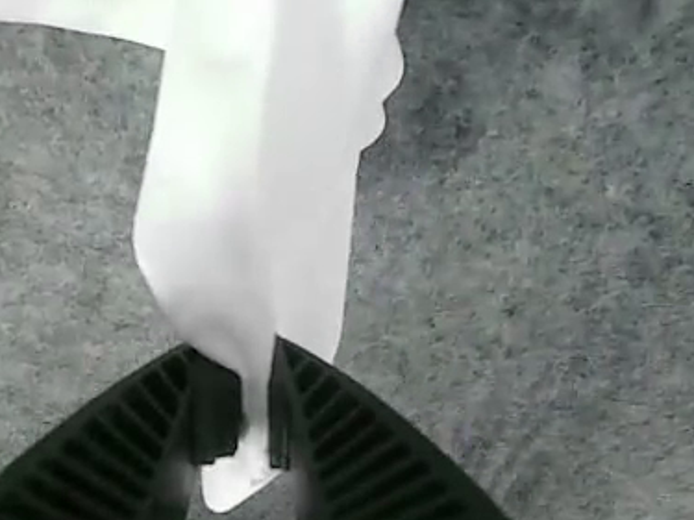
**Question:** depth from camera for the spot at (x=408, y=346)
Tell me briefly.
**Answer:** The depth of the spot at (x=408, y=346) is 21.2 cm.

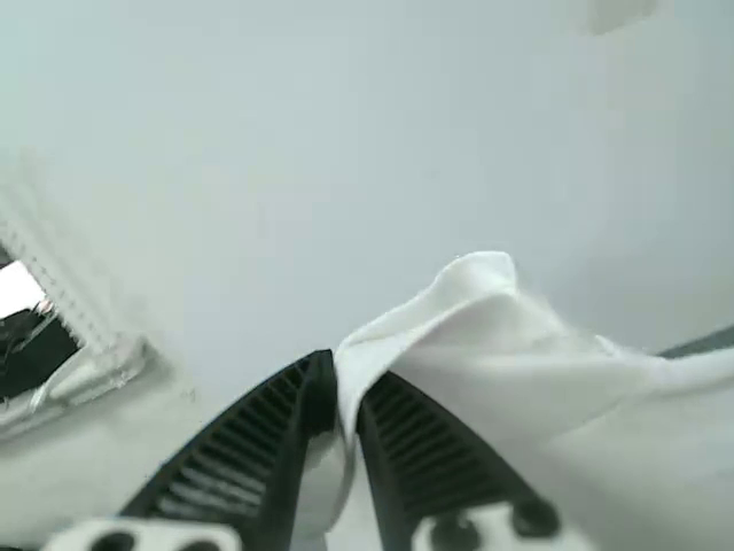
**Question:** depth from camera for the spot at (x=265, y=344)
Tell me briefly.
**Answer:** The depth of the spot at (x=265, y=344) is 56.7 cm.

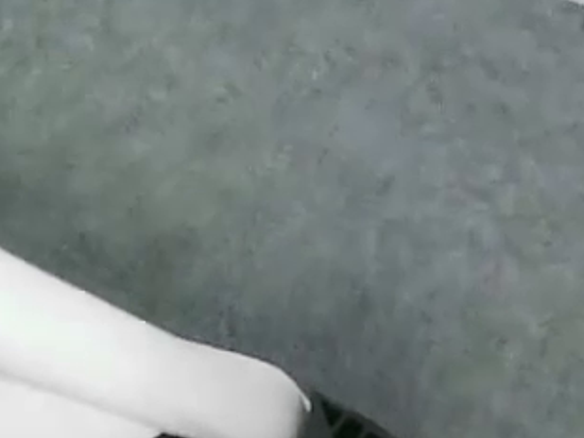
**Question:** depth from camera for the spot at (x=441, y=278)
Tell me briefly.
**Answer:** The depth of the spot at (x=441, y=278) is 35.7 cm.

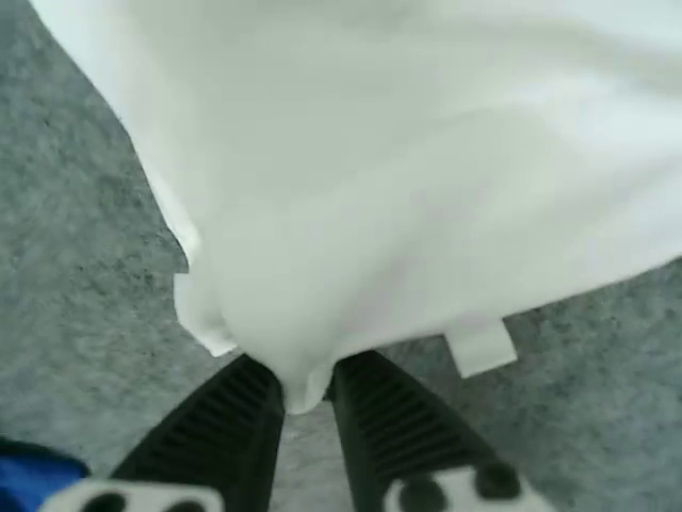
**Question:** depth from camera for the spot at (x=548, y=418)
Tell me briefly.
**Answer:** The depth of the spot at (x=548, y=418) is 19.1 cm.

